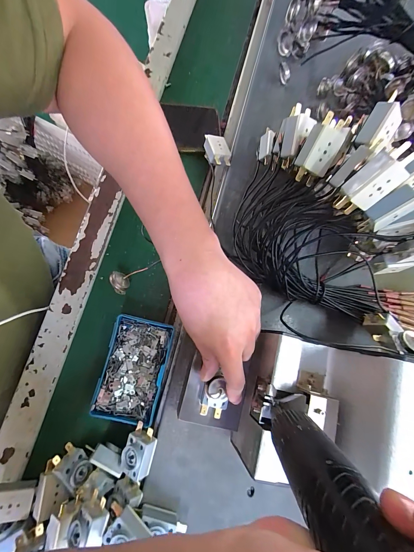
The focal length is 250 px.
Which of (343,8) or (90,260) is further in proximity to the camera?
(343,8)

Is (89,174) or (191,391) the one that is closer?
(191,391)

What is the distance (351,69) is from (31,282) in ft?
1.774

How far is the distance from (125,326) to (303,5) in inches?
21.58

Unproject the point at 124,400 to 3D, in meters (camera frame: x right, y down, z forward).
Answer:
(-0.097, 0.145, 0.287)

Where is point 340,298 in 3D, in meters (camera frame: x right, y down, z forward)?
(0.170, 0.029, 0.313)

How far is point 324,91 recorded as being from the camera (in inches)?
15.53

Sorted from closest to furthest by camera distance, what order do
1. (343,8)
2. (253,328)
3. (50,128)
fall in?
(253,328), (343,8), (50,128)

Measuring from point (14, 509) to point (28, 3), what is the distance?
0.430 m

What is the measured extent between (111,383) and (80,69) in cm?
30.4

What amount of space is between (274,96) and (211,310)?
1.219ft

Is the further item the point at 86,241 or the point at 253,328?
the point at 86,241

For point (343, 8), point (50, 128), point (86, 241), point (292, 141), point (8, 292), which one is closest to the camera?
point (292, 141)

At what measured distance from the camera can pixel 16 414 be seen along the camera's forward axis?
0.918 ft

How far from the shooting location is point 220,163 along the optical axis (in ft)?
1.135

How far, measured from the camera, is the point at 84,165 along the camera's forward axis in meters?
0.910

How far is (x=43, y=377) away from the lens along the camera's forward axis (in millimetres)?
290

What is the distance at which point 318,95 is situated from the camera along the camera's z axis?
39.9 centimetres

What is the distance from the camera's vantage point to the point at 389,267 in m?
0.279

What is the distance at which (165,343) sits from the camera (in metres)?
0.306

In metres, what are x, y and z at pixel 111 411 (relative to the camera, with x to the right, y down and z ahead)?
(-0.109, 0.155, 0.280)

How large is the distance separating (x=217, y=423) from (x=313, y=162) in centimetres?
28.1

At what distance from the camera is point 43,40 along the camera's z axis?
0.172 metres
